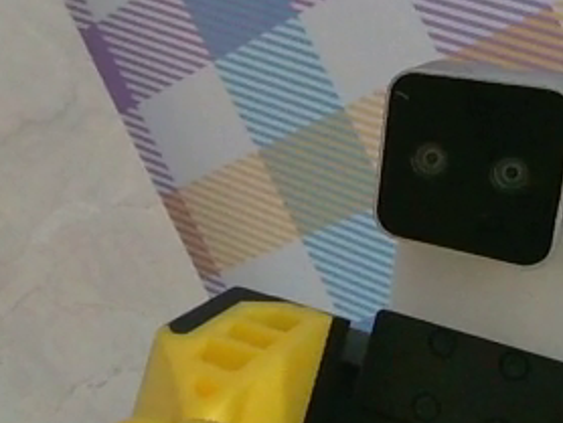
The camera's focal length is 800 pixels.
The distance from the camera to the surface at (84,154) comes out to 23.9in.
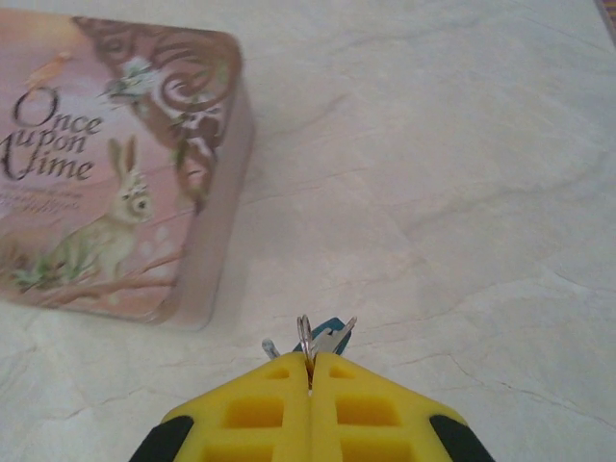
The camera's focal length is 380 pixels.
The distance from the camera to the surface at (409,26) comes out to 13.3in.
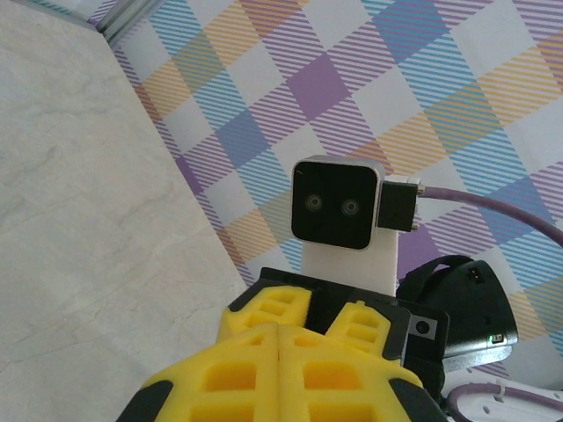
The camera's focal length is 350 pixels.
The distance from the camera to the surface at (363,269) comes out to 6.6in.
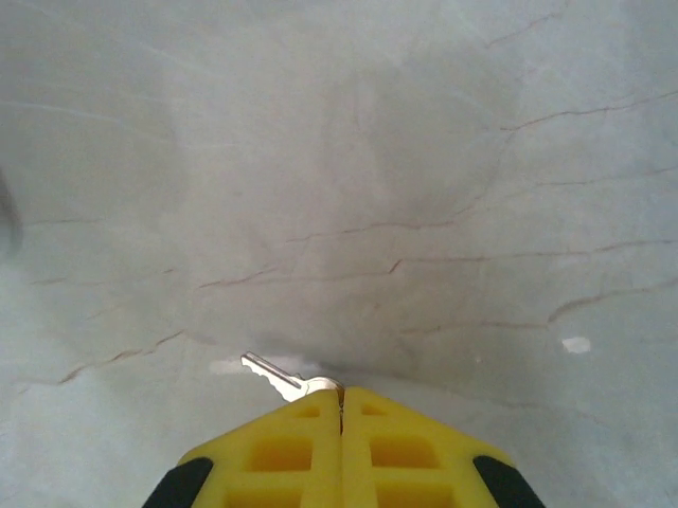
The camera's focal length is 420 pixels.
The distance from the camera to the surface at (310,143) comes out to 3.5in.
